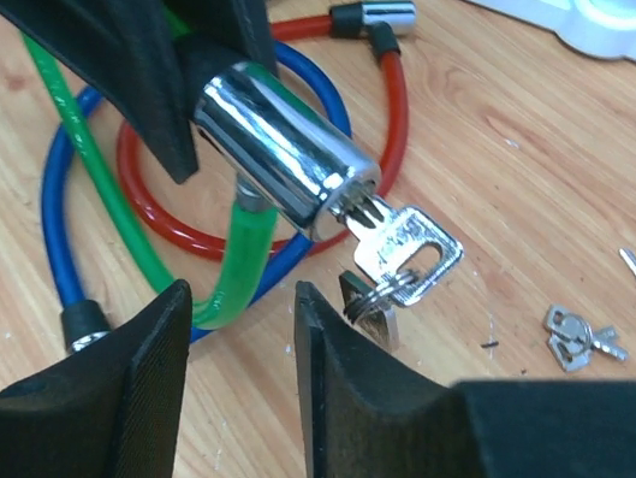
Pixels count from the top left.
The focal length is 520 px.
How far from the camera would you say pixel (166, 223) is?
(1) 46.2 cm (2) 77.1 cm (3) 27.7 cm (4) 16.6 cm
3

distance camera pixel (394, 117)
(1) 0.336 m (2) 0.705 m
1

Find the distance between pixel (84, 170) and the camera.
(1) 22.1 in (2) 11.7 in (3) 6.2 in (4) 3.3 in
2

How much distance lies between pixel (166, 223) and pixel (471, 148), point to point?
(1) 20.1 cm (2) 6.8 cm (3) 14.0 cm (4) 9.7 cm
1

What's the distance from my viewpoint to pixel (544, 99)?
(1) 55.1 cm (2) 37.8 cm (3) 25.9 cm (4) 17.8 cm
2

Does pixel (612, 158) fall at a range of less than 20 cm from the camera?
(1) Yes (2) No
2

